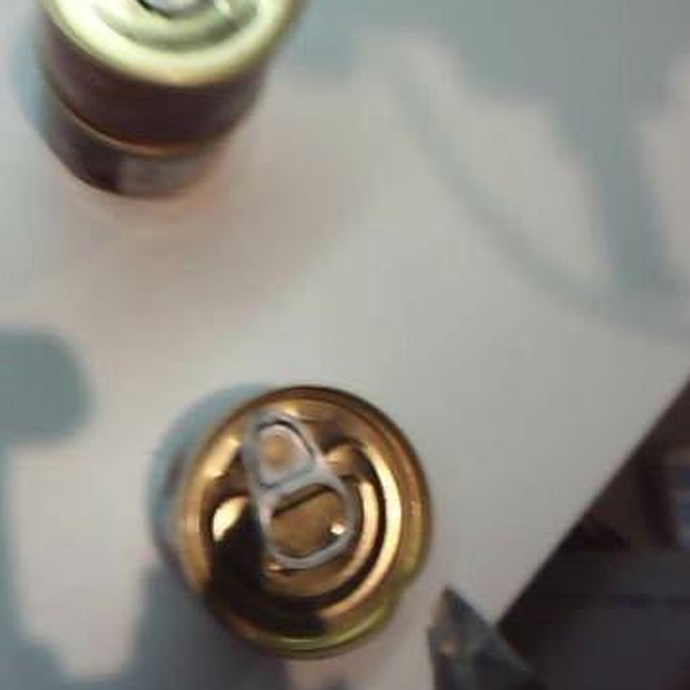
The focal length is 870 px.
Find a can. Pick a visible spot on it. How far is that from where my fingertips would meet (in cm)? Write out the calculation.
Where the fingertips would meet: pixel (144, 622), depth ≈ 9.5 cm
Can: pixel (293, 511), depth ≈ 17.8 cm
Ahead = object depth − fingertip depth = 17.8 − 9.5 = 8.3 cm
Right of the fingertips ≈ 2.2 cm
Down from the fingertips ≈ 1.1 cm
Distance = √(ahead² + right² + down²) = √(8.3² + 2.2² + 1.1²) = 8.7 cm
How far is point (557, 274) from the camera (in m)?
0.245
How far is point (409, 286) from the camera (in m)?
0.235
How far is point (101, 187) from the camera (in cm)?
22.2
